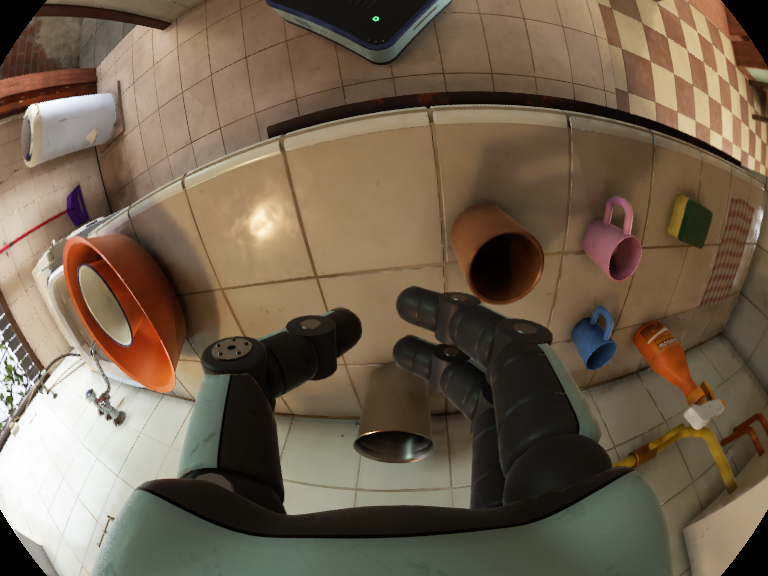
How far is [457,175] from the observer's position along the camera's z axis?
9.39 inches

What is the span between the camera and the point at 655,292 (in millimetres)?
283

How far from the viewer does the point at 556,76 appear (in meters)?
0.73

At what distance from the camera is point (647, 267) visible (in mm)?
263

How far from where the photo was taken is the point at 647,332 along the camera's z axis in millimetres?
297

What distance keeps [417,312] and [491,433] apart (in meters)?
0.07

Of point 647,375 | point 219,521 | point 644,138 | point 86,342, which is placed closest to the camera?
point 219,521

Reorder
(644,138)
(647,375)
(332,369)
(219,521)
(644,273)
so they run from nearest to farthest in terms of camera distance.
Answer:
1. (219,521)
2. (332,369)
3. (644,138)
4. (644,273)
5. (647,375)

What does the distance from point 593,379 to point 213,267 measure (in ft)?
2.23

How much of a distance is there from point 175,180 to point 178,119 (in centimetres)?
125.0

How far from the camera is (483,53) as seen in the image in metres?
0.73

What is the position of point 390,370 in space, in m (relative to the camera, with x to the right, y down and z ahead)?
(0.009, 0.114, 0.358)

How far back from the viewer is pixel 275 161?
0.24 meters

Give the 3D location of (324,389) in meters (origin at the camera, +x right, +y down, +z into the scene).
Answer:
(-0.101, 0.172, 0.422)

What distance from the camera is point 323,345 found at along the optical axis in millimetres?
115

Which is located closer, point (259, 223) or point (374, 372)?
point (259, 223)

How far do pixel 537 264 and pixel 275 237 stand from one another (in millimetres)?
271

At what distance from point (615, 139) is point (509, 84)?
0.94 meters

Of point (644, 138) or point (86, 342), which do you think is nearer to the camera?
point (644, 138)

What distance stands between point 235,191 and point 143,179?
1.60m

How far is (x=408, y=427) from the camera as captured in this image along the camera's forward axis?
280mm

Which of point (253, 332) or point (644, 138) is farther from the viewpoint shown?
point (253, 332)

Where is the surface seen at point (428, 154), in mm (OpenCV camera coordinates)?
(42, -127, 231)
